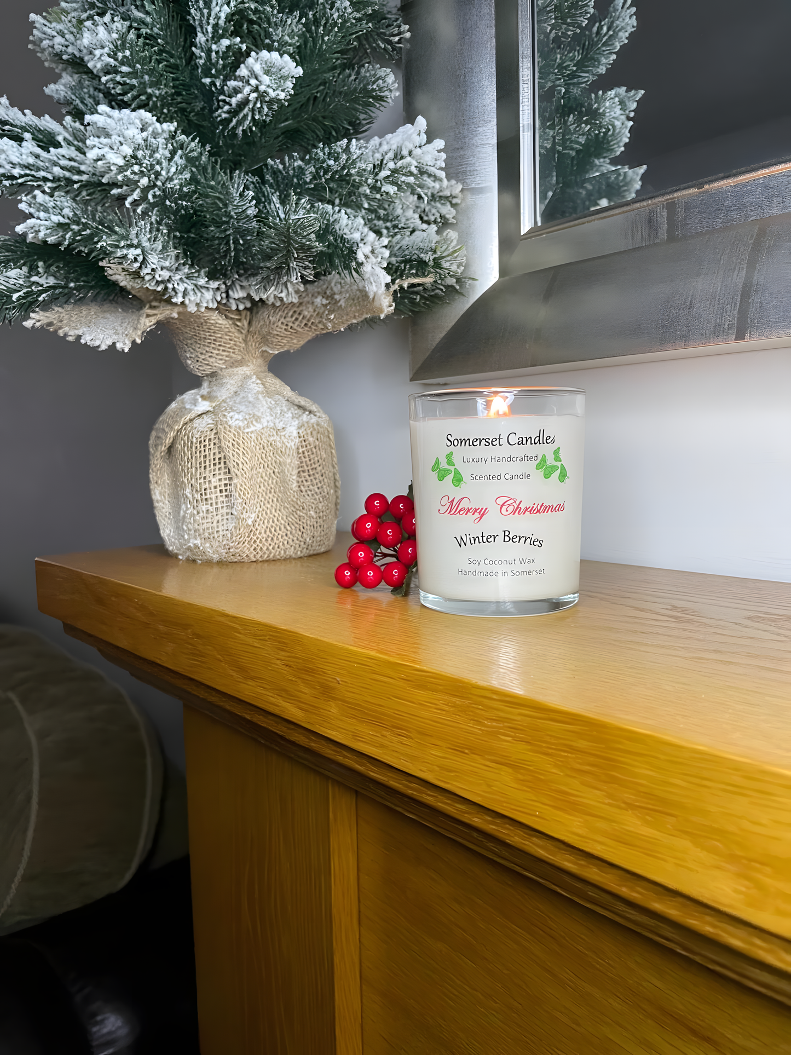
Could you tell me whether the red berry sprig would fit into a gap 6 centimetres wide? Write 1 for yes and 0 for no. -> 1
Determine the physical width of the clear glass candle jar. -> Around 8.6 centimetres, I'd say.
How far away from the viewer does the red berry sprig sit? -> About 45.2 centimetres from the camera.
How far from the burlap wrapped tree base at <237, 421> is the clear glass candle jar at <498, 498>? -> ~21.5 centimetres
